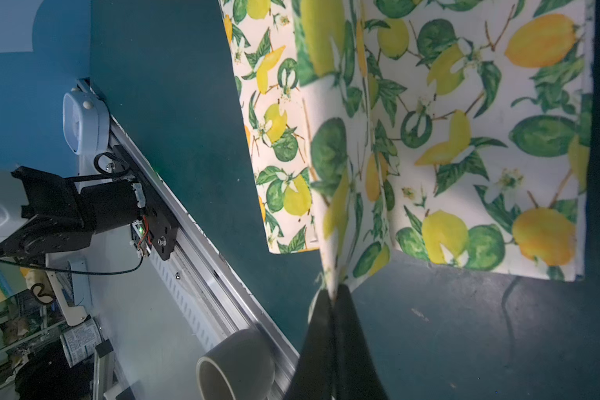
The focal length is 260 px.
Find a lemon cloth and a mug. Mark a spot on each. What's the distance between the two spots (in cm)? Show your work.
Lemon cloth: at (410, 49), depth ~ 14.8 cm
Mug: at (235, 368), depth ~ 23.6 cm
Difference across the image ~ 26.4 cm
Depth difference = 23.6 - 14.8 = 8.8 cm
Distance = sqrt(difference across the image**2 + depth difference**2) = sqrt(26.4**2 + 8.8**2) = 27.8 cm
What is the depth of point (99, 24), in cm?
43.0
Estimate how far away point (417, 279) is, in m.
0.172
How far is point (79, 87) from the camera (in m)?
0.500
